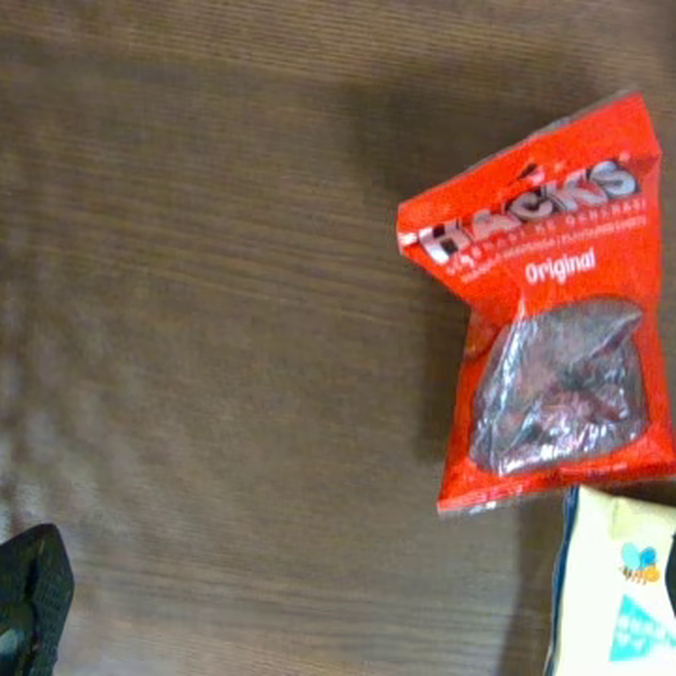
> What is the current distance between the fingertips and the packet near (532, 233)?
about 0.159 m
